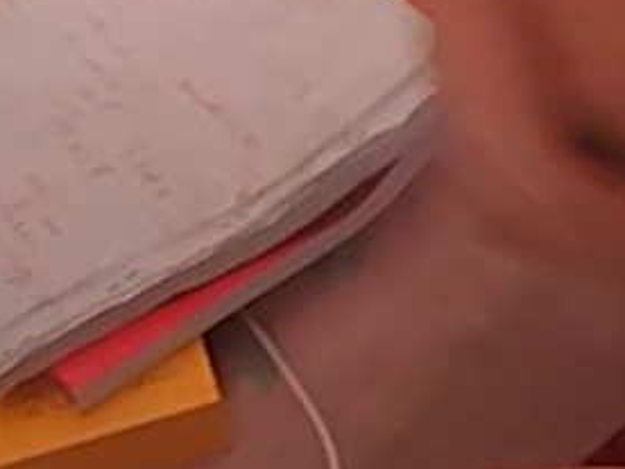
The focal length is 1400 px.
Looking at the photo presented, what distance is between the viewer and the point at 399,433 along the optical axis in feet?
1.726

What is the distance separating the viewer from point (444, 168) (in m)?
0.520

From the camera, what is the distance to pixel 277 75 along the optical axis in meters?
0.532

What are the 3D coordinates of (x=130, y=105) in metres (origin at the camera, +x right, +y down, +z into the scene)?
(-0.070, -0.050, 0.541)

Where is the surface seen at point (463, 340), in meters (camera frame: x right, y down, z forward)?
(0.058, 0.041, 0.535)

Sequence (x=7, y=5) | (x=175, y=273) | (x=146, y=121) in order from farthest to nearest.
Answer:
(x=7, y=5), (x=146, y=121), (x=175, y=273)

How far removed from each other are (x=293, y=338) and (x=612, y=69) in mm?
338

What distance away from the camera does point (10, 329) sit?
1.523 feet

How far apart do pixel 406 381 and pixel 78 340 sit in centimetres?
12.8

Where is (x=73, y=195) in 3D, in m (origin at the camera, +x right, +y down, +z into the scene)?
(-0.085, -0.014, 0.501)

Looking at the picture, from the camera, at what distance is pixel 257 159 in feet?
1.654

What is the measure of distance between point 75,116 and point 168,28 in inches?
2.34

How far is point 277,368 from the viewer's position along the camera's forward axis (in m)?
0.497

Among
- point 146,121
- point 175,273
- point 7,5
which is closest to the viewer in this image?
point 175,273

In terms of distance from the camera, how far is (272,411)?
1.625ft

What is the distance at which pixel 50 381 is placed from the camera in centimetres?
47.1

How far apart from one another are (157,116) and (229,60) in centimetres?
3.8

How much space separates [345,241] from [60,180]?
10.6 centimetres

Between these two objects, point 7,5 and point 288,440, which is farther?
point 7,5

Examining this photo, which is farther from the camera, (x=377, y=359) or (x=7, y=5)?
(x=7, y=5)

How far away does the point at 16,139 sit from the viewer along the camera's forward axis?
1.735 feet

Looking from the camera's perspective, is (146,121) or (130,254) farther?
(146,121)

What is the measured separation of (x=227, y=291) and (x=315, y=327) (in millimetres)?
40
